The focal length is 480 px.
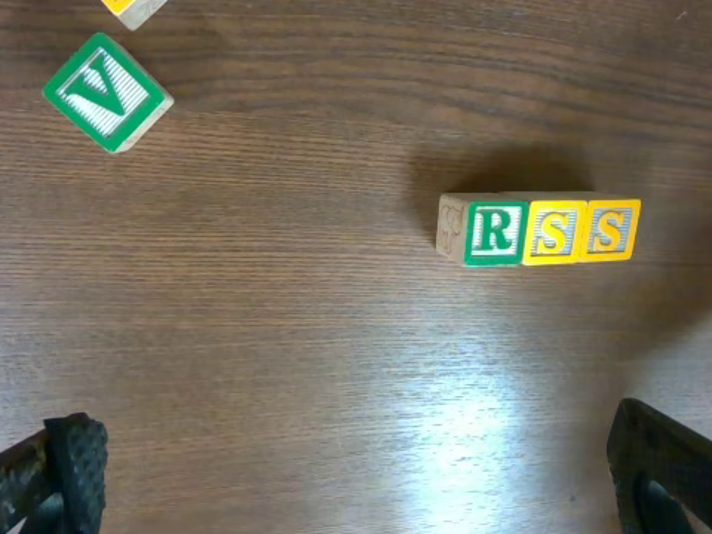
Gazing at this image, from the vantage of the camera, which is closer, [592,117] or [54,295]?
[54,295]

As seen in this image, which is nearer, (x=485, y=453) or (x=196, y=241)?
(x=196, y=241)

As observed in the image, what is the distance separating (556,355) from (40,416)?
27.7cm

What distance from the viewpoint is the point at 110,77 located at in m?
0.166

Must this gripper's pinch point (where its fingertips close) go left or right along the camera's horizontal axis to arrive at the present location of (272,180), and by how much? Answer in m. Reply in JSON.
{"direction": "left", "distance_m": 0.034}

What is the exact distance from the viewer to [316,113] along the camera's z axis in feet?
0.709

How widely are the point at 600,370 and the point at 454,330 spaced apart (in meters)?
0.107

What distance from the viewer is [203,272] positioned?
0.732 ft

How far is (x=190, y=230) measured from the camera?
0.216 metres

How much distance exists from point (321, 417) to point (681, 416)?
9.84 inches

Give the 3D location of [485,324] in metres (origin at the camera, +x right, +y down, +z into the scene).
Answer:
(0.072, 0.032, 0.270)

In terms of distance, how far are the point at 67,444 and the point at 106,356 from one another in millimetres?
162

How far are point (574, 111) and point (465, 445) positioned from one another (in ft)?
0.646

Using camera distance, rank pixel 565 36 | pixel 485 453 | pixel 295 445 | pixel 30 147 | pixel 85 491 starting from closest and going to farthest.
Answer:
pixel 85 491, pixel 30 147, pixel 565 36, pixel 295 445, pixel 485 453

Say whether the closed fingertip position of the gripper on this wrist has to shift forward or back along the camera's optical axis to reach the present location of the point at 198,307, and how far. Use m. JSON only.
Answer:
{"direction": "forward", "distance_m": 0.132}

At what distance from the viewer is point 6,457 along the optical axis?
0.228ft

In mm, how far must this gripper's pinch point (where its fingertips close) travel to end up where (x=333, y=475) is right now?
197

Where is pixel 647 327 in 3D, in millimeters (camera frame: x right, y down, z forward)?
(180, 37, 300)

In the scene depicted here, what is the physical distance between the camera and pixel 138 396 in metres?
0.232

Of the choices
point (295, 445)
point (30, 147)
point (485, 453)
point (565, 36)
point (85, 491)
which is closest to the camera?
point (85, 491)

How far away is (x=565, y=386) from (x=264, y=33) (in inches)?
10.15

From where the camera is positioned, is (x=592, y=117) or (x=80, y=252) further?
(x=592, y=117)

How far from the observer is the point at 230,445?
252 millimetres

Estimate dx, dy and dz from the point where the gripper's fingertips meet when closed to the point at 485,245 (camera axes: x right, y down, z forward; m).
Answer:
(0.063, -0.044, 0.125)

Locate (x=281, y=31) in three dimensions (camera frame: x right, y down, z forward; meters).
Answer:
(-0.032, -0.100, 0.203)

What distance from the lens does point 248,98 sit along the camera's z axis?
0.207 meters

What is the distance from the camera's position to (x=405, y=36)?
0.217 metres
